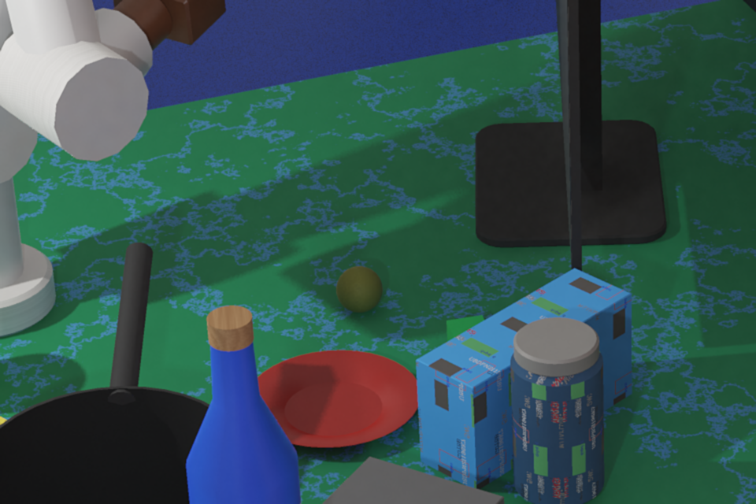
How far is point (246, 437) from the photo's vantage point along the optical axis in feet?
6.331

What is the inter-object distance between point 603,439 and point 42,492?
43.0 centimetres

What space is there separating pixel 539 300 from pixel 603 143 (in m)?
0.432

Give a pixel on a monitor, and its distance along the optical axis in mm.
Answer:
(537, 162), 2674 mm

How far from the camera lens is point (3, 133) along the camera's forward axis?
2.396 m

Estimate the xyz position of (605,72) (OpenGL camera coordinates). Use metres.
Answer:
(0.224, 0.176, -2.846)

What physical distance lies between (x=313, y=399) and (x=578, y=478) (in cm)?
26.5

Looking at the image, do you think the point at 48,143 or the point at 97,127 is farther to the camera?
the point at 48,143

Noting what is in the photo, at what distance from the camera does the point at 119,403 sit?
218.9 cm

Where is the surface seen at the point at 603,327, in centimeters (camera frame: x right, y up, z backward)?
(17.9, -6.0, -229.0)

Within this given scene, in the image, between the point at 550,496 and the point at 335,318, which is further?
the point at 335,318

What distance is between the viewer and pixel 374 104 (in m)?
2.811

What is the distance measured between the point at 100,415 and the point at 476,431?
288 mm

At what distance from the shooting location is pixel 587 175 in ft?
8.579

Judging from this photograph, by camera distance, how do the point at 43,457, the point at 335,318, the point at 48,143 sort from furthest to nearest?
the point at 48,143 → the point at 335,318 → the point at 43,457

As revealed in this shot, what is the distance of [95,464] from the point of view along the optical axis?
2.213 metres

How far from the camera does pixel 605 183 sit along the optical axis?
2.634 m

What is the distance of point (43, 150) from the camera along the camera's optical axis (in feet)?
9.060

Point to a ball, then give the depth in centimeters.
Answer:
[359,289], 245.4 centimeters
